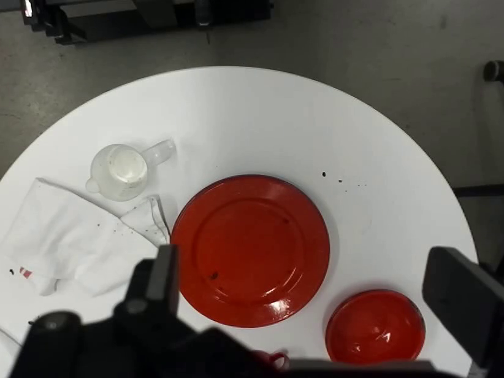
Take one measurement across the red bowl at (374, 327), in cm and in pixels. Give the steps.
Physical size: about 16.4 cm
Opposite edges: (327, 326), (425, 326)
Size in the image = 425 - 327 = 98 px
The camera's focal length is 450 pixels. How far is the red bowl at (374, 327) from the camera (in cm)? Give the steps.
Distance = focal length * physical size / size in the image = 450 * 16.4 / 98 = 75.3 cm
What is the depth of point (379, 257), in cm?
75.9
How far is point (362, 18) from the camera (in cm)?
137.4
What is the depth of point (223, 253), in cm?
72.7
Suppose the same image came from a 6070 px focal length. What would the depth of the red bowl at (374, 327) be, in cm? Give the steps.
Distance = focal length * physical size / size in the image = 6070 * 16.4 / 98 = 1015.8 cm
